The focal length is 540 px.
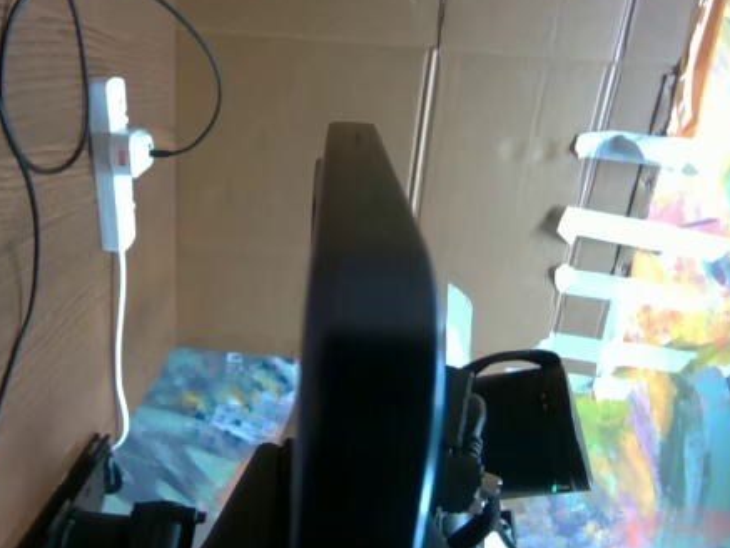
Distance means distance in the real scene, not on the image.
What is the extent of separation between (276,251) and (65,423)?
0.531 m

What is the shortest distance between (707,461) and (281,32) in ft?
4.142

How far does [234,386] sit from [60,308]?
62.4 centimetres

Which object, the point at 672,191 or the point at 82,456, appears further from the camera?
the point at 672,191

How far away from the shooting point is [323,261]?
0.061 metres

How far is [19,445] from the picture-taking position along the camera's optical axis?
482mm

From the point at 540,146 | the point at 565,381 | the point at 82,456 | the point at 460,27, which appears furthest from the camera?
the point at 540,146

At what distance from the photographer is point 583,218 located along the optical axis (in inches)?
41.76

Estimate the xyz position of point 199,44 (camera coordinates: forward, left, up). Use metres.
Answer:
(0.916, 0.288, 0.399)

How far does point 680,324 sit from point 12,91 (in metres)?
1.199

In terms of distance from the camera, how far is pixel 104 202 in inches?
24.71

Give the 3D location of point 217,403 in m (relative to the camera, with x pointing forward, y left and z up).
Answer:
(1.145, 0.320, -0.280)

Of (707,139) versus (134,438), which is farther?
(134,438)

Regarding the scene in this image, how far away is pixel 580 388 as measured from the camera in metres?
1.178

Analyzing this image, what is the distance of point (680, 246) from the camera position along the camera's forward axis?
3.600ft

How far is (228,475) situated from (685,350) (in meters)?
0.996

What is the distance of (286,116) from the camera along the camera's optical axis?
3.160 feet

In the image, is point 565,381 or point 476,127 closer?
point 565,381

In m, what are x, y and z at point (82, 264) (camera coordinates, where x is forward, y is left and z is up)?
(0.594, 0.327, 0.011)

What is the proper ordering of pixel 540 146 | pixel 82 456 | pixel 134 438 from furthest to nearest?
pixel 134 438
pixel 540 146
pixel 82 456

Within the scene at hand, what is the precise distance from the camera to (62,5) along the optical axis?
1.646 ft

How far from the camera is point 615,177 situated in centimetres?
104.3

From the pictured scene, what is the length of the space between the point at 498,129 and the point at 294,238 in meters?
0.416
